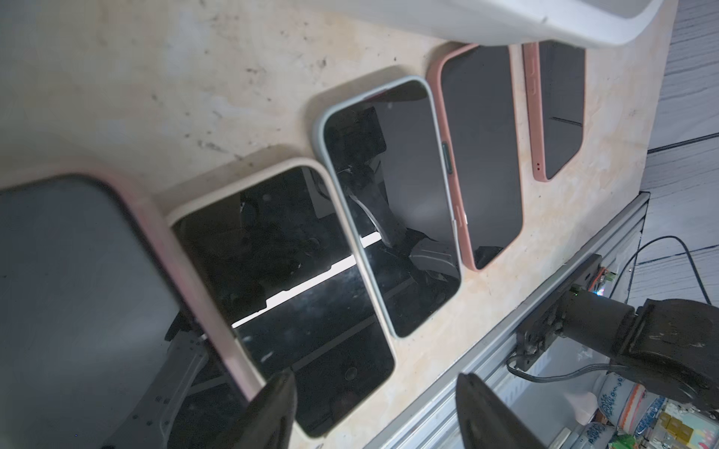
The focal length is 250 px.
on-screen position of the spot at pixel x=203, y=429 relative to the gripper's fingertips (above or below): below
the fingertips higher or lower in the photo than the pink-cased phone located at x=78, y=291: lower
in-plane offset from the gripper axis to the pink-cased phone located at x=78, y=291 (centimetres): 9.9 left, 3.4 up
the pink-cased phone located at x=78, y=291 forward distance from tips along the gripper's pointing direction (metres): 0.007
